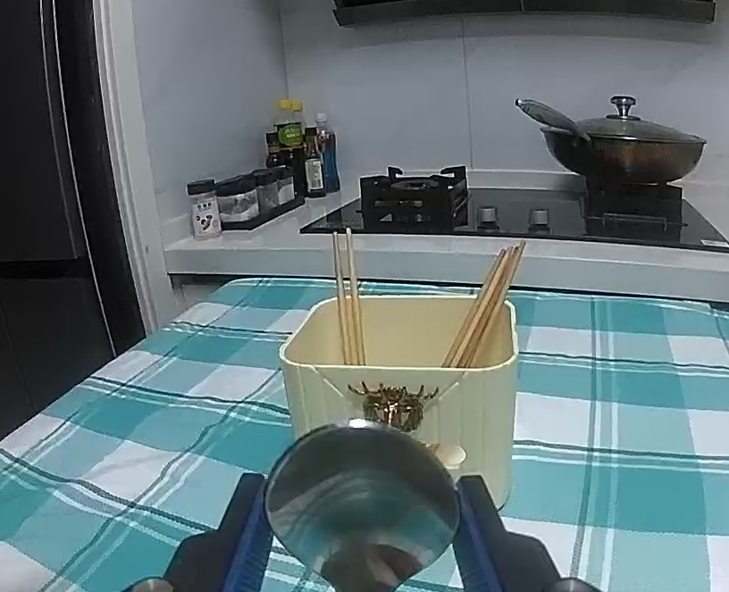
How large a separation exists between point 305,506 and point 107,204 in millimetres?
967

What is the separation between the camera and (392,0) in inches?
45.75

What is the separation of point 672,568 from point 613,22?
3.942ft

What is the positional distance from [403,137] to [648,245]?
0.757 meters

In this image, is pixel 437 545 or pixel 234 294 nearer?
pixel 437 545

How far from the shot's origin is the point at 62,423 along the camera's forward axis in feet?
1.768

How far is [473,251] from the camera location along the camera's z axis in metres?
0.806

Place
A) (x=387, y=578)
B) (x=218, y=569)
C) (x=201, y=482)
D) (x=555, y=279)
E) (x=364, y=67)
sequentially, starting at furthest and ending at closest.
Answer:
(x=364, y=67)
(x=555, y=279)
(x=201, y=482)
(x=387, y=578)
(x=218, y=569)

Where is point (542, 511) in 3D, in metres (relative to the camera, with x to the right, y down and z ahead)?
(0.135, 0.159, 0.373)

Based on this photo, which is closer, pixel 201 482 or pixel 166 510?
pixel 166 510

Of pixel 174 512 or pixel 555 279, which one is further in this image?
pixel 555 279

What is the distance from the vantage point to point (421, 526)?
106 mm

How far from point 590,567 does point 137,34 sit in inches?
41.43

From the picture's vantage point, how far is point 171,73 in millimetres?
984

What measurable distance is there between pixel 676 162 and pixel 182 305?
3.180 feet

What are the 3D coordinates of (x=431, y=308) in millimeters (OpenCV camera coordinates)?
(56, 10, 459)

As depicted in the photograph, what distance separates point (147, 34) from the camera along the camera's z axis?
2.976 ft

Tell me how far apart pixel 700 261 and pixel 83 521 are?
32.96 inches

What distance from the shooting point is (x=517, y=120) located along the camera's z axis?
4.110ft

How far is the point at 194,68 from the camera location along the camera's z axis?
1.049m

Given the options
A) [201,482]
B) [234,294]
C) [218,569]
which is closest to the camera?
[218,569]

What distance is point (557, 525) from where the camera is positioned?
1.170 feet

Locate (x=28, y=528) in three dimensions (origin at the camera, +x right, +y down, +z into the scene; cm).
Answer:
(-29.1, 19.4, 37.7)
